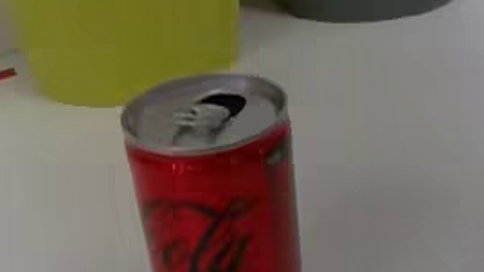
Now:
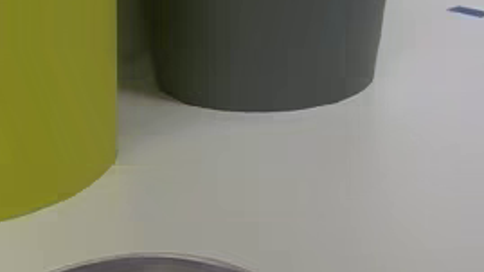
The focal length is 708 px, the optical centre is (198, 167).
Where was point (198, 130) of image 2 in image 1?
[303, 36]
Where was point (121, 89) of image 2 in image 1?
[246, 5]
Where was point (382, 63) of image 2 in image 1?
out of view
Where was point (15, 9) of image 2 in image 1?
out of view
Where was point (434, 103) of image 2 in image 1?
out of view
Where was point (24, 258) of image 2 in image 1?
hidden
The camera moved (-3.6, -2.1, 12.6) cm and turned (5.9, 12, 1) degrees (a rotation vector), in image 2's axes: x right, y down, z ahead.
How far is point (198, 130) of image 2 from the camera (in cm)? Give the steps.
In image 1: (303, 36)
Lens distortion: small
Without the rotation = (303, 36) rotated by (-5.9, -12, -1) degrees = (152, 111)
Disparity in x = 152 − 198 = -46 px
Pixels from centre = 152 − 198 = -46 px
Depth = (focal length × move right − pixels from centre × move ahead) / disparity = (708 × (-3.6) − (-46) × 12.6) / (-46) = (-2548.8 − (-579.6)) / (-46) = -1969.2 / (-46) = 42.8 cm
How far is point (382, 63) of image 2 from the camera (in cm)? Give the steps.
In image 1: out of view, so can't triangulate
Depth ≈ 51.8 cm
